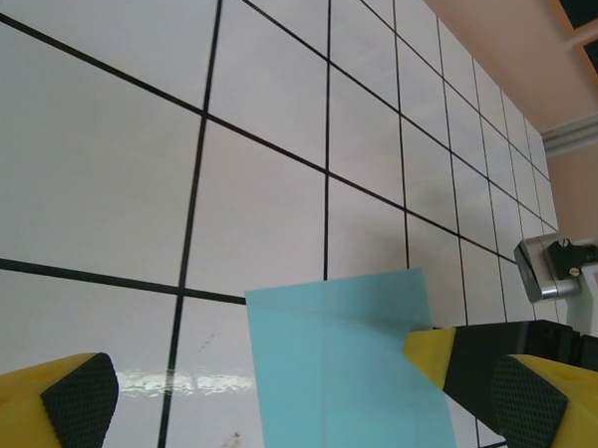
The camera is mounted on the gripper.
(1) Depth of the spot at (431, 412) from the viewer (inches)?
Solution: 12.1 in
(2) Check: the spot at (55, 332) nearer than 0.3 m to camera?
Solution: yes
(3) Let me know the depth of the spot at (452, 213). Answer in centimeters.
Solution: 41.3 cm
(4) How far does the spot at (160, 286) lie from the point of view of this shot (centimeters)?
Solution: 18.4 cm
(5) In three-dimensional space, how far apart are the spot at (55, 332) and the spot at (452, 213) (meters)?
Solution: 0.371 m
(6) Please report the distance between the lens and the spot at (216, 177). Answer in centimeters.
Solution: 21.9 cm
